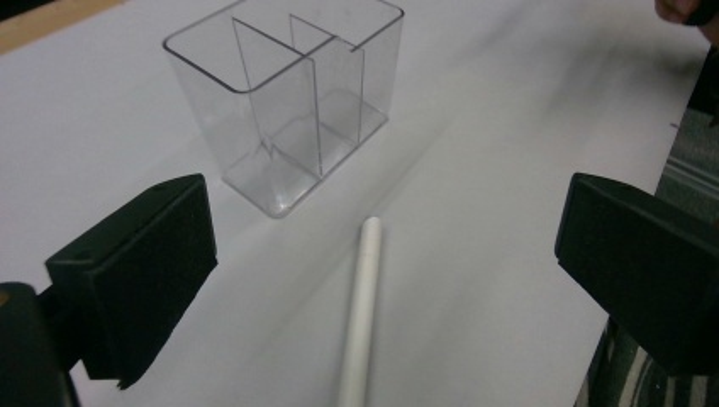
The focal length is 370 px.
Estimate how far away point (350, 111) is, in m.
0.23
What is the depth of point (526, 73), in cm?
33.1
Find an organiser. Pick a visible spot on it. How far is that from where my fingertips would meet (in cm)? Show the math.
Where the fingertips would meet: pixel (393, 224), depth ≈ 11.2 cm
Organiser: pixel (306, 105), depth ≈ 19.2 cm
Ahead = object depth - fingertip depth = 19.2 - 11.2 = 8.0 cm
Right of the fingertips ≈ -3.8 cm
Down from the fingertips ≈ -5.7 cm
Total distance = √(ahead² + right² + down²) = √(8.0² + (-3.8)² + (-5.7)²) = 10.5 cm
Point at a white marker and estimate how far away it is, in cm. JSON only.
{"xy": [355, 363], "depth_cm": 17.9}
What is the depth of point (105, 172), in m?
0.26
